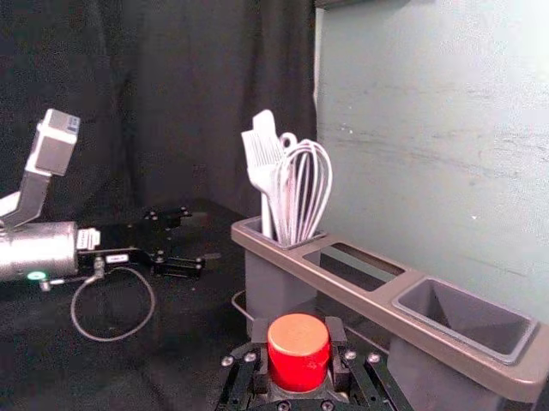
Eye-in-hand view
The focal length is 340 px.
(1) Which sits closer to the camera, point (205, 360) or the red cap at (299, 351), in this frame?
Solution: the red cap at (299, 351)
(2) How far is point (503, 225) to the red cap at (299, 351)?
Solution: 0.692 meters
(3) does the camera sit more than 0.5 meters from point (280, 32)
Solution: yes
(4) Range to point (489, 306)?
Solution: 0.201 meters
